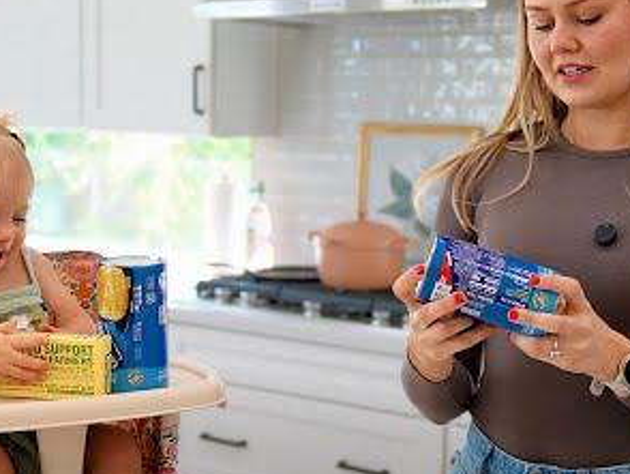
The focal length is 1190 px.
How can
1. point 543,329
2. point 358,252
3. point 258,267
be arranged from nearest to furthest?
1. point 543,329
2. point 358,252
3. point 258,267

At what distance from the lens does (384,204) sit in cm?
347

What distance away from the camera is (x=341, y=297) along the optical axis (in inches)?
118

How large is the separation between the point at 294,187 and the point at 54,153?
1.09 metres

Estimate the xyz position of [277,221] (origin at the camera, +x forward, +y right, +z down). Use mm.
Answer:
(3761, -117, -47)

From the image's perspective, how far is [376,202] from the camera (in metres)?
3.48

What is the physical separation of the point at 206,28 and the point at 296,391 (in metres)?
1.08

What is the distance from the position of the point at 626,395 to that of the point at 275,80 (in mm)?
2698

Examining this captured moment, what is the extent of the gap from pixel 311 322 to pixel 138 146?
4.69 feet

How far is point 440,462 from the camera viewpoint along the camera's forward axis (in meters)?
2.77

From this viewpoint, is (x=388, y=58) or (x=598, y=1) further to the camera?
(x=388, y=58)

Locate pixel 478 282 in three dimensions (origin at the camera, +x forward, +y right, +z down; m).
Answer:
(1.07, 0.15, 0.04)

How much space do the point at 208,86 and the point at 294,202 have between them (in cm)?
50

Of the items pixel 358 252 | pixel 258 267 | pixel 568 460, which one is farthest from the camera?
pixel 258 267

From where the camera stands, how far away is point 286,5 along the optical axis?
3.04 metres

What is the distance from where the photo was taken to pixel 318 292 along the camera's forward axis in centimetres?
304

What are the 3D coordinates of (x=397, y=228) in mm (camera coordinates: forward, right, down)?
(3390, 235, -24)

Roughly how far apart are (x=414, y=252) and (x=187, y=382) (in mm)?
2221

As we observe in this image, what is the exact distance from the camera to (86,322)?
4.76ft

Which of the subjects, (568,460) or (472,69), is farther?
(472,69)

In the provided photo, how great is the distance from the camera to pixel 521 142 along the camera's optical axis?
1.30 meters

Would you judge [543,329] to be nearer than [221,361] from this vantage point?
Yes

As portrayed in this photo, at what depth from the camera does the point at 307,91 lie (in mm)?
3654
